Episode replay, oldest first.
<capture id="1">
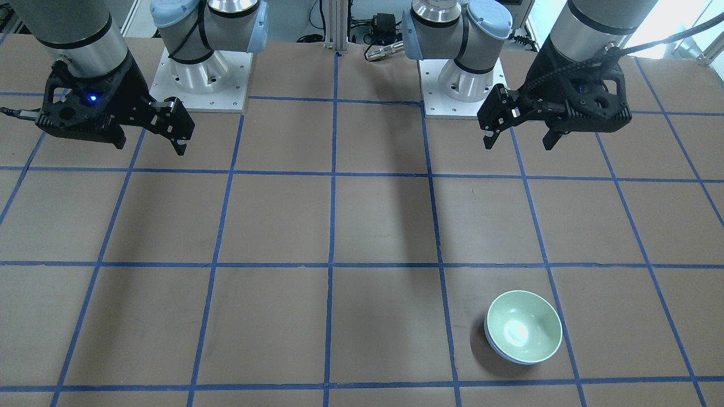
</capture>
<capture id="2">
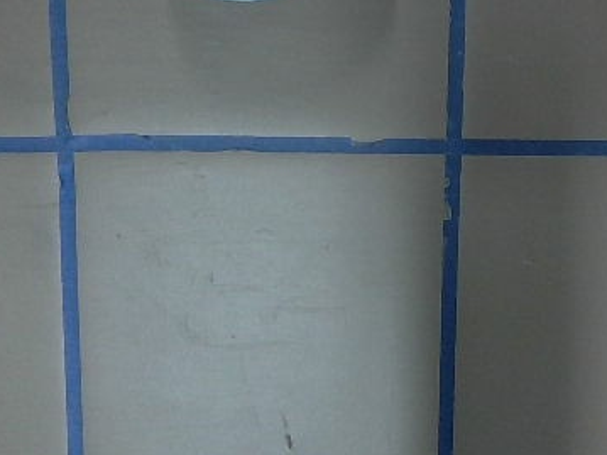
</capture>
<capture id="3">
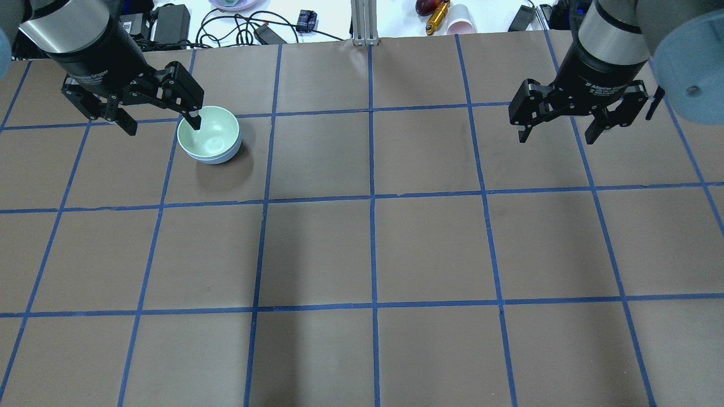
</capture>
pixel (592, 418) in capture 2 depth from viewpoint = 0.50 m.
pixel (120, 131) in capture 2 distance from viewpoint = 0.50 m.
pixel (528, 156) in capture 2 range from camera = 0.48 m.
